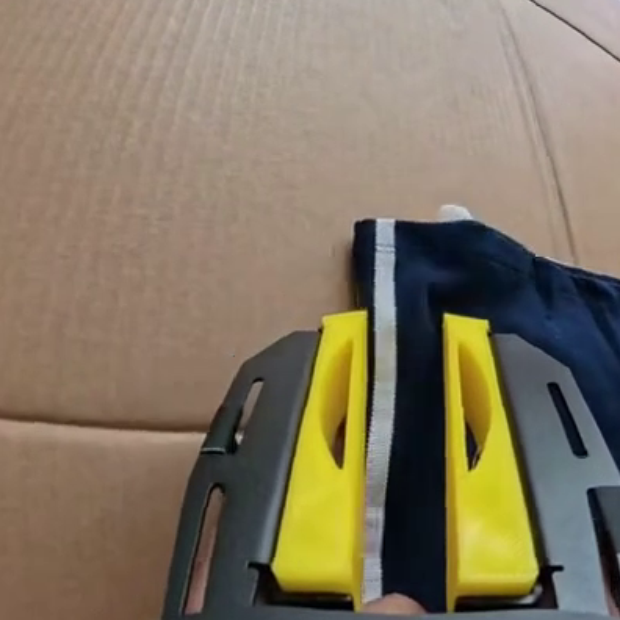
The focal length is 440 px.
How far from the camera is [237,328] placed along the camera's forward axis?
0.934 feet

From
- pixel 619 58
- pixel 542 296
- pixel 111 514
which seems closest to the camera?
pixel 111 514

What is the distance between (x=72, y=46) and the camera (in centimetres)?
30.1

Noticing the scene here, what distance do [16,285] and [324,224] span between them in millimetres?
217

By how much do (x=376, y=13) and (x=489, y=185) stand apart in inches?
9.71

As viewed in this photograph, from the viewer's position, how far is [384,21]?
445mm

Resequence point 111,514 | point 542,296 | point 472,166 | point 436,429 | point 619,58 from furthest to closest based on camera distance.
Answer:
point 619,58, point 472,166, point 542,296, point 436,429, point 111,514

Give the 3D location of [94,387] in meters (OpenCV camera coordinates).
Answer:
(-0.127, 0.044, 0.244)

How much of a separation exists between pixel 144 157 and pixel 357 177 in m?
0.169

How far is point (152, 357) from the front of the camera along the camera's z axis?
0.261 metres

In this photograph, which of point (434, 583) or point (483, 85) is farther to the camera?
point (483, 85)

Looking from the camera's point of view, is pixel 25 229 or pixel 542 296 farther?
pixel 542 296

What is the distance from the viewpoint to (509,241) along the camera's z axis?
0.345 metres

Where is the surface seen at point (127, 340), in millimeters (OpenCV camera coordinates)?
(-111, 18, 258)

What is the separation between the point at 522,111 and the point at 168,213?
1.499ft

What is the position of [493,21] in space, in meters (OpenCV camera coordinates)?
(0.263, -0.447, 0.551)

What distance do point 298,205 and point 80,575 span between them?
0.929 feet

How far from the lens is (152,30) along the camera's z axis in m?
0.331

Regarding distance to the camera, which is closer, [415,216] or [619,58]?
[415,216]

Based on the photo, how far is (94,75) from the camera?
300mm

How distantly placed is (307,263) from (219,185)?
3.35 inches

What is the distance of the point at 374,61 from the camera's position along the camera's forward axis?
0.414 m

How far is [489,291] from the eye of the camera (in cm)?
31.9
